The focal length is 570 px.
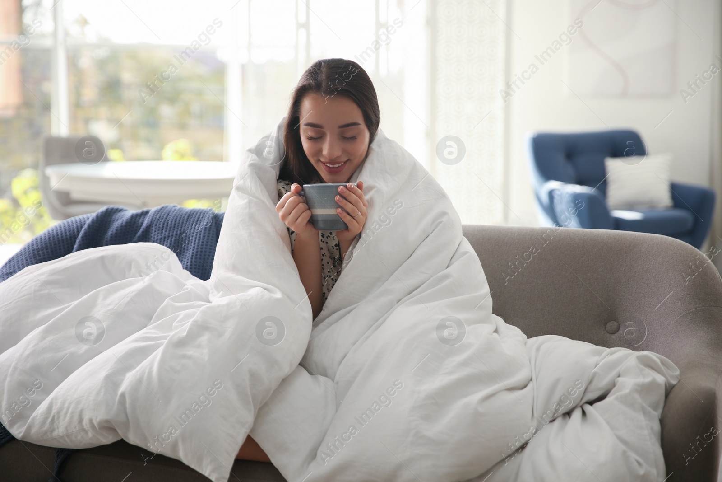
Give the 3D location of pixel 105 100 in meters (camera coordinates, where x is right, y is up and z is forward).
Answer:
(-2.26, 1.24, 5.05)

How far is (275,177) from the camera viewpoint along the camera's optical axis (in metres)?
1.39

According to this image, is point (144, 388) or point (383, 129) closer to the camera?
point (144, 388)

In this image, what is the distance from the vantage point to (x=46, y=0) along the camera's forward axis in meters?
4.81

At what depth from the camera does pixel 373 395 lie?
3.34 ft

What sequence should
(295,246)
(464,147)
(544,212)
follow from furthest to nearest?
(464,147)
(544,212)
(295,246)

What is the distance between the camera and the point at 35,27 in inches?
191

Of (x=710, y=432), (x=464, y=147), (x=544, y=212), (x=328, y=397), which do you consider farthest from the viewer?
(x=464, y=147)

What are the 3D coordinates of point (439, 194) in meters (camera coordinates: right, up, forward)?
(0.19, 0.11, 1.37)

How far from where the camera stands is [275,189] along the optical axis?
54.6 inches

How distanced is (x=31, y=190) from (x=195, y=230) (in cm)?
422

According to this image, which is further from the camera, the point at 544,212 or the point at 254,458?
the point at 544,212

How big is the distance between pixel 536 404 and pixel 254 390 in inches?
20.0

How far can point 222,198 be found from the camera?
103 inches

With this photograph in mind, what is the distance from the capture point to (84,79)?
4996mm

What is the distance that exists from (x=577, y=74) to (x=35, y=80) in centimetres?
456

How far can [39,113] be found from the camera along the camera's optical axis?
195 inches

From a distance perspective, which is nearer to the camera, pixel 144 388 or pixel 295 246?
pixel 144 388

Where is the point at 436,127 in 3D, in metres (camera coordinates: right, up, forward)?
(0.61, 0.93, 4.65)

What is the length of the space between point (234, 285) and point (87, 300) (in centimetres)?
33

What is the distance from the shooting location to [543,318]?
1361mm

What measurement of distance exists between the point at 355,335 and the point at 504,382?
31 cm

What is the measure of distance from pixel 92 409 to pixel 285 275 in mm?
432
